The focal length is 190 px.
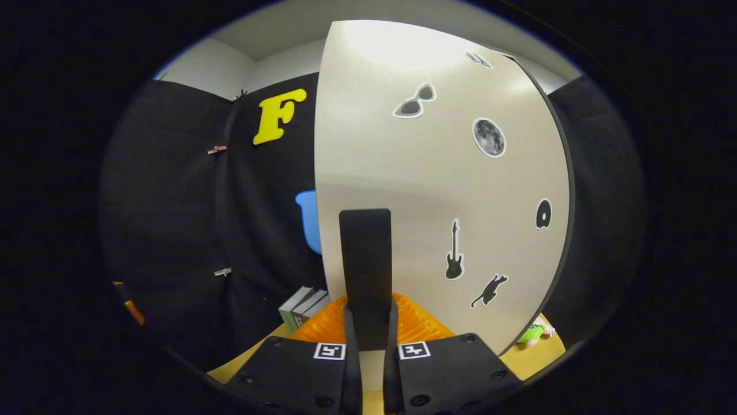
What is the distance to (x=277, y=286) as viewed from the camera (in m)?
0.680

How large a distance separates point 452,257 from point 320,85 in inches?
9.46

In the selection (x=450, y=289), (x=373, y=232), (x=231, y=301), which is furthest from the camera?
(x=231, y=301)

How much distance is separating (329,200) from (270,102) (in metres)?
0.883

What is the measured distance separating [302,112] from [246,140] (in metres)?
0.292

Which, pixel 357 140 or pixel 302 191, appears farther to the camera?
pixel 302 191

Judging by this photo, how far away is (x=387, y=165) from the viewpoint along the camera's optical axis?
6.03 inches

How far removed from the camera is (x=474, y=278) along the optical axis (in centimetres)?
16.9

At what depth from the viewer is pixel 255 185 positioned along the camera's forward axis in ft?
2.169

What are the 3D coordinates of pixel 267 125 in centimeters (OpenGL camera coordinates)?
(-45.9, 43.8, -65.6)

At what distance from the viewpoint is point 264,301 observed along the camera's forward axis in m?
0.668

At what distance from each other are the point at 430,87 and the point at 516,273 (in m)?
0.272

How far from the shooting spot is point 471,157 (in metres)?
0.156

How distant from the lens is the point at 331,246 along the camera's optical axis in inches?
5.90

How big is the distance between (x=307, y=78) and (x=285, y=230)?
2.779 feet

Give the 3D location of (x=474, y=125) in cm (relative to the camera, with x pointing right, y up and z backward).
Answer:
(11.0, 10.3, -15.3)

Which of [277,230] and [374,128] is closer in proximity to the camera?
[374,128]

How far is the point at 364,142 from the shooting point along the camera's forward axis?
150 mm

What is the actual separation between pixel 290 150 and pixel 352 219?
2.286ft

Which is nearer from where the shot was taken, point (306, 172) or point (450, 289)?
point (450, 289)

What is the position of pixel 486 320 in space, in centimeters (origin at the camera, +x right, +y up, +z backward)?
(16.1, -16.9, -17.6)

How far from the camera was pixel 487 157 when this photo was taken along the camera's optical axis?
0.157 metres

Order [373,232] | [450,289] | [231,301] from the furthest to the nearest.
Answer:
[231,301] → [450,289] → [373,232]
